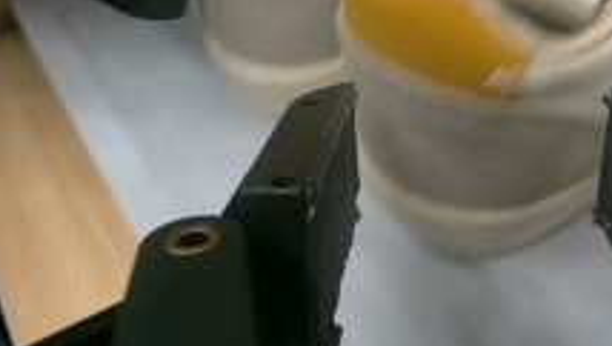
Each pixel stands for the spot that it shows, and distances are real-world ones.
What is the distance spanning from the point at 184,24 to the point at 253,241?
0.151 meters

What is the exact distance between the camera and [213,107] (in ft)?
0.619

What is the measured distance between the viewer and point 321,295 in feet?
0.263

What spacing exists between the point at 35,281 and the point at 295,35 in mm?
98

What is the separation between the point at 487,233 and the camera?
0.136m

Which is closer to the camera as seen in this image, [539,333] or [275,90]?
[539,333]

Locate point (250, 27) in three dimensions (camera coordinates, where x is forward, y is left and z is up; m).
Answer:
(0.159, 0.014, 0.037)

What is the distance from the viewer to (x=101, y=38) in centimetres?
21.8

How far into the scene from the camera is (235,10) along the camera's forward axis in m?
0.157

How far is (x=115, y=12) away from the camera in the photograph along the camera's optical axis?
224 millimetres

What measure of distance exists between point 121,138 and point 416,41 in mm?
108

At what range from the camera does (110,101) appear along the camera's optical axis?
0.201 metres

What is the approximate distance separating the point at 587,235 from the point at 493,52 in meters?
0.055

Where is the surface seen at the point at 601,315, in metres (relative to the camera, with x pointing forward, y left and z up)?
(0.126, -0.063, -0.031)

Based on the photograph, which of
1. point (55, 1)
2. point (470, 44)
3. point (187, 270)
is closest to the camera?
point (187, 270)

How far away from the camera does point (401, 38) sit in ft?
0.372

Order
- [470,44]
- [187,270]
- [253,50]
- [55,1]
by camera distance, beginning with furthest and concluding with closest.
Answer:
[55,1]
[253,50]
[470,44]
[187,270]

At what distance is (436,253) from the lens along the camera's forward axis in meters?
0.145

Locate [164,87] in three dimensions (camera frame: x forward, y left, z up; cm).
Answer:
(19.8, 4.2, 2.7)

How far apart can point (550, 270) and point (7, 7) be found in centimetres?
22.4

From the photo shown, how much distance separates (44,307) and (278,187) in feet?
0.424

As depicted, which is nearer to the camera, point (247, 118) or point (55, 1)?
point (247, 118)

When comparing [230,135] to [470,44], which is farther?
[230,135]
